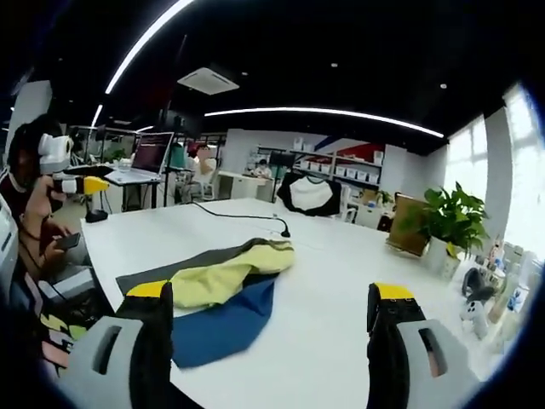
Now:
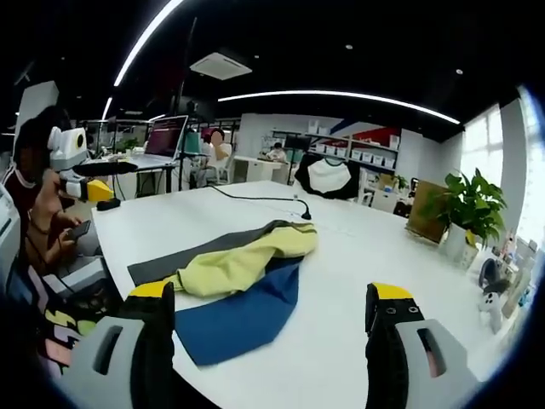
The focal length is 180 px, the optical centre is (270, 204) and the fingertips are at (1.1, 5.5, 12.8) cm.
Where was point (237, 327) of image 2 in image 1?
[215, 336]
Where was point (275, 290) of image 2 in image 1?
[251, 303]
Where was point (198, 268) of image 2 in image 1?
[180, 282]
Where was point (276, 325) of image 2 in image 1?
[250, 335]
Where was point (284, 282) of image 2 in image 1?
[260, 296]
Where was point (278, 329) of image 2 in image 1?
[252, 339]
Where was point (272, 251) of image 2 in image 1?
[249, 268]
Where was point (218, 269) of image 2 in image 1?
[198, 283]
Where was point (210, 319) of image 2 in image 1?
[191, 328]
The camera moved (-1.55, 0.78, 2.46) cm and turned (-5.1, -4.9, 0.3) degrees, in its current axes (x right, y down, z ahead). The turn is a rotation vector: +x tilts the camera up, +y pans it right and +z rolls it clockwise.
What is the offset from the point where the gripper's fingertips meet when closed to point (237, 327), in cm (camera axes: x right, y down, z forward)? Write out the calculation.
Same point in image 1: (215, 336)
Lens distortion: too large to triangulate
Depth by eye ≈ 18.5 cm
Right of the camera ≈ -4.1 cm
Down from the camera ≈ 15.6 cm
Offset = (right, down, depth) - fingertips = (-4.1, 15.6, 18.5) - (1.1, 5.5, 12.8) = (-5.2, 10.1, 5.7) cm
Between the fingers? no
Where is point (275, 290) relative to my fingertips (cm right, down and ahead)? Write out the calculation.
Same point in image 1: (251, 303)
Lens distortion: too large to triangulate
Depth by eye ≈ 25.5 cm
Right of the camera ≈ 0.8 cm
Down from the camera ≈ 13.3 cm
Offset = (right, down, depth) - fingertips = (0.8, 13.3, 25.5) - (1.1, 5.5, 12.8) = (-0.3, 7.8, 12.7) cm
Between the fingers? no
